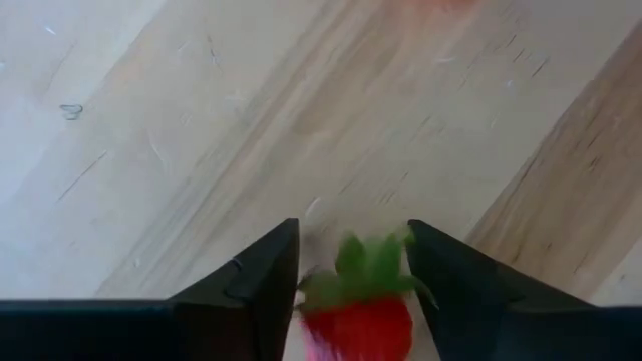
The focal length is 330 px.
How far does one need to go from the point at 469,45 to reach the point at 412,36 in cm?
1.9

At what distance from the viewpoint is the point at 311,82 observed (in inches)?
4.38

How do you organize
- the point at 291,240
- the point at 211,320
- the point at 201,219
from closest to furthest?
1. the point at 211,320
2. the point at 291,240
3. the point at 201,219

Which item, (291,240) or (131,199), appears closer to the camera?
(291,240)

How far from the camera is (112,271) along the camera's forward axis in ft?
0.37

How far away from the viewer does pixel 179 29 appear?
11.4 centimetres

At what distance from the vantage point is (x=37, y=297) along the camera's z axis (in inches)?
4.52

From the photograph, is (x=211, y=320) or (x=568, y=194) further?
(x=568, y=194)

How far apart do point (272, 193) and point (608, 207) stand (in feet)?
0.36

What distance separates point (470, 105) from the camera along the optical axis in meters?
0.11

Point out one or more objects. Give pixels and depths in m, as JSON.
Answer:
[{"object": "red strawberry", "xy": [360, 320], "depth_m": 0.093}, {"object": "green leaf cap", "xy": [366, 265], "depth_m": 0.104}]

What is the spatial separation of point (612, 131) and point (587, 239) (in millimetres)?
36

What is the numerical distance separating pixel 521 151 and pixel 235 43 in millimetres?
104

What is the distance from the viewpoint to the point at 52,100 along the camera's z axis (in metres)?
0.12

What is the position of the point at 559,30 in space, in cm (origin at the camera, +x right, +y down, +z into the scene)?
(7.9, -5.1, 10.7)

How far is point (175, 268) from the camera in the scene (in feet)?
0.37

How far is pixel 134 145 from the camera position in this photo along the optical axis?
0.374ft

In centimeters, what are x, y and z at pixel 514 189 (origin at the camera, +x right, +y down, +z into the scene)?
(6.3, 0.2, 10.7)
